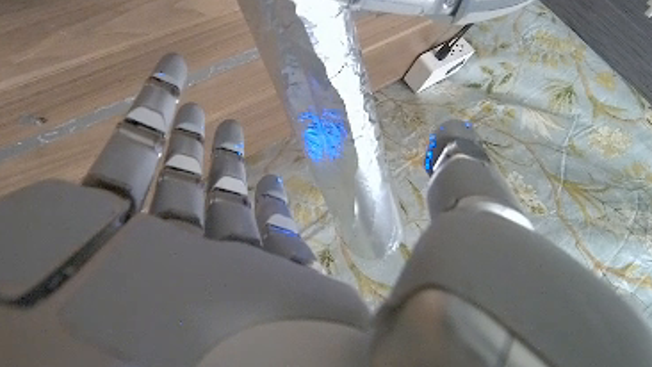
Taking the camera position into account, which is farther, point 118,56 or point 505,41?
point 505,41

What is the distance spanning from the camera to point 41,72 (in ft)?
0.923

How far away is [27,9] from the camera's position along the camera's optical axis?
0.237 metres

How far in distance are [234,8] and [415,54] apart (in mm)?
532

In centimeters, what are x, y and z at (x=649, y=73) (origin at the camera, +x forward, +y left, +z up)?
(163.0, -119.7, 38.9)

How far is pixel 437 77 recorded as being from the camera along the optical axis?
86.2 cm

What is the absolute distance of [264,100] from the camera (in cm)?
55.7

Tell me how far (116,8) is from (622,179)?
90.2 centimetres

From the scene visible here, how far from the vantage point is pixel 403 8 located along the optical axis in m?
0.158

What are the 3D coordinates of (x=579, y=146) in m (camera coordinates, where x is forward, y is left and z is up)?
(0.847, -0.491, 0.071)

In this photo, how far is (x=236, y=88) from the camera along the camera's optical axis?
0.481 meters

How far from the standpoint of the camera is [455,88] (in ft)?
2.927

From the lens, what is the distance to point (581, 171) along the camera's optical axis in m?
0.799

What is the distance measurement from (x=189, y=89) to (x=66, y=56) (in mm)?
147

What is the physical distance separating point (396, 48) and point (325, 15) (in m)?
0.614

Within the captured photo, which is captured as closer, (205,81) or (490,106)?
(205,81)

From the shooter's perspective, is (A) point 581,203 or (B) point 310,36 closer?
(B) point 310,36

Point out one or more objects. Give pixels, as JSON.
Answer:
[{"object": "foil", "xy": [305, 48]}]
